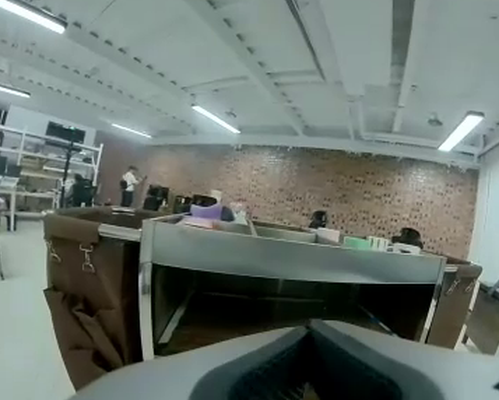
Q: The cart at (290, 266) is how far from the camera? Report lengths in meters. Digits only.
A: 0.41
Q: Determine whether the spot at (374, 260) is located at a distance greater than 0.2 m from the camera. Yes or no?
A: yes
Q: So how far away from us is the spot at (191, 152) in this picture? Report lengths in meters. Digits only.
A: 5.56
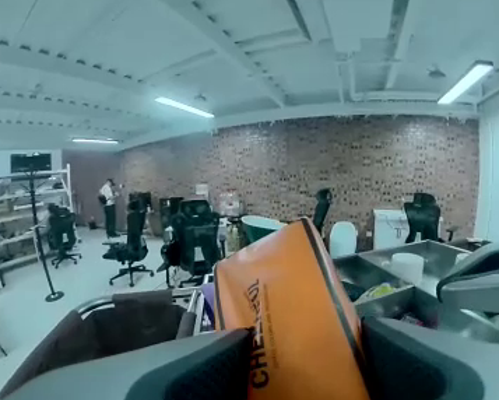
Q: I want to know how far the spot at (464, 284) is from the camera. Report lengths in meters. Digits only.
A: 0.11
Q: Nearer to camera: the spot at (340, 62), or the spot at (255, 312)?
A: spot at (255, 312)
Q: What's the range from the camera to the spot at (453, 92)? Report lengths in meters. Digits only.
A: 1.72
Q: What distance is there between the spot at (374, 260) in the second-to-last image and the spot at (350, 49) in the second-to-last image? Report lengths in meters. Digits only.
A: 1.87
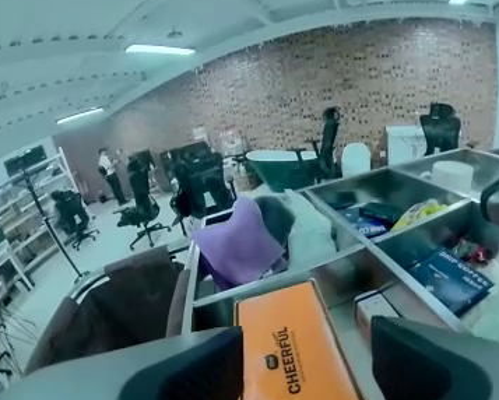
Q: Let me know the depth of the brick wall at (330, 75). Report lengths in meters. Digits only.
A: 2.90
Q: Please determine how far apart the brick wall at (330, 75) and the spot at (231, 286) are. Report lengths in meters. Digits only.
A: 3.54
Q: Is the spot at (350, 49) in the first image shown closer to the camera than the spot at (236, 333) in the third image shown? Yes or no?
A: no
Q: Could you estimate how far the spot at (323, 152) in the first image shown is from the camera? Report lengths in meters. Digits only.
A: 3.94
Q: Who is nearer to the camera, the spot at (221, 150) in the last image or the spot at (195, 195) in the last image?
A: spot at (195, 195) in the last image
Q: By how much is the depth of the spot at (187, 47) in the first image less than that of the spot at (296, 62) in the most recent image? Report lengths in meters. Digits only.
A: 0.61
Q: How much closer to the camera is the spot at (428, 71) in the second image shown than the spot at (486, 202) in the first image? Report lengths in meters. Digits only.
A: 0.39
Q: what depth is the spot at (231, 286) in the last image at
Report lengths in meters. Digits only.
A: 0.28
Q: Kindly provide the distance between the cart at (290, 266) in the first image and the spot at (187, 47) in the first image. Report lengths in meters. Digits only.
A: 3.00
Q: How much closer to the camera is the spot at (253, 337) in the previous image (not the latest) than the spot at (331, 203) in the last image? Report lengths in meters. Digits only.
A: 0.38
